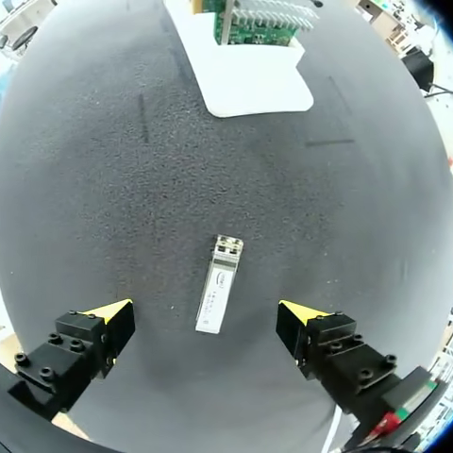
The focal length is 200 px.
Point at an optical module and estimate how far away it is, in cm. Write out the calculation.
Pixel: (217, 282)
Edges: (205, 281), (230, 288)
Apparent span = √((230 - 205)² + (288 - 281)²) = 26 px
True span ≈ 1.4 cm
Depth = focal length × true span / apparent span = 200 × 1.4 / 26 = 10.8 cm
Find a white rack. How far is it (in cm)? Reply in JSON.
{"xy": [257, 86], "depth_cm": 10.8}
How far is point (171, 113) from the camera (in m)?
0.111
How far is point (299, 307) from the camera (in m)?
0.091
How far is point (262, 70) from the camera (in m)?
0.108
